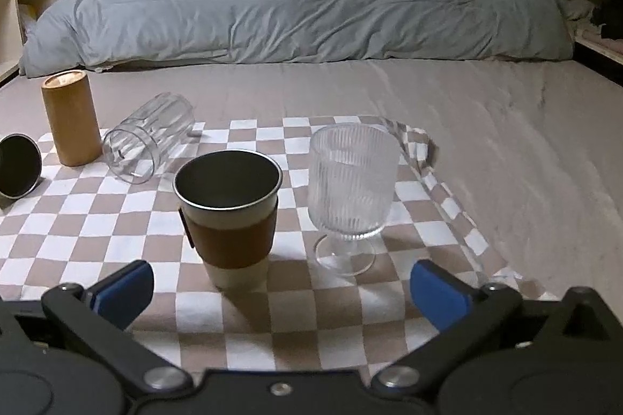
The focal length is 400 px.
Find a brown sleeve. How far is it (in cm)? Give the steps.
Pixel: (233, 246)
Endpoints: (188, 239), (273, 236)
Apparent size = √((273 − 188)² + (239 − 236)²) = 85 px
Real size ≈ 6.9 cm
Distance = focal length × real size / apparent size = 400 × 6.9 / 85 = 32.5 cm
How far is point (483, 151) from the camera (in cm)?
68.2
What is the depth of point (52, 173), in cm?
48.9
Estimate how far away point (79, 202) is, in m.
0.435
